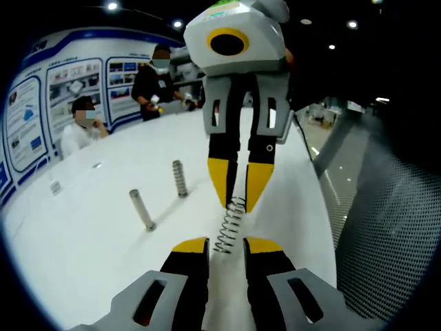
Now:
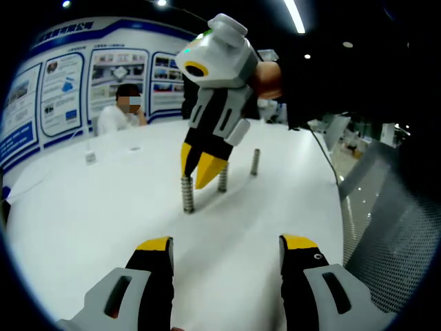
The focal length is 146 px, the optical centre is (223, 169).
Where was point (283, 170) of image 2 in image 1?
hidden
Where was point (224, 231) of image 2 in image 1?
hidden
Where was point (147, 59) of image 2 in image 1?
[101, 67]
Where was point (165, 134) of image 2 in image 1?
[124, 142]
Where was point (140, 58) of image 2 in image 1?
[94, 68]
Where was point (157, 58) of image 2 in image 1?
[111, 64]
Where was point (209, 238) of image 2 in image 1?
hidden
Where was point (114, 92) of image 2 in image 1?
[70, 110]
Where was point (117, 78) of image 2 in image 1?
[74, 93]
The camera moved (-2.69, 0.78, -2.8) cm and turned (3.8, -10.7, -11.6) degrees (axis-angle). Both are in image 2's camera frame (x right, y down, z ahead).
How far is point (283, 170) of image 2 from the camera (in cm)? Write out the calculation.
In image 1: hidden, so can't triangulate
Estimated depth ≈ 35.3 cm
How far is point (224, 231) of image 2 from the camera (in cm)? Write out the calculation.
In image 1: hidden, so can't triangulate
Estimated depth ≈ 17.2 cm
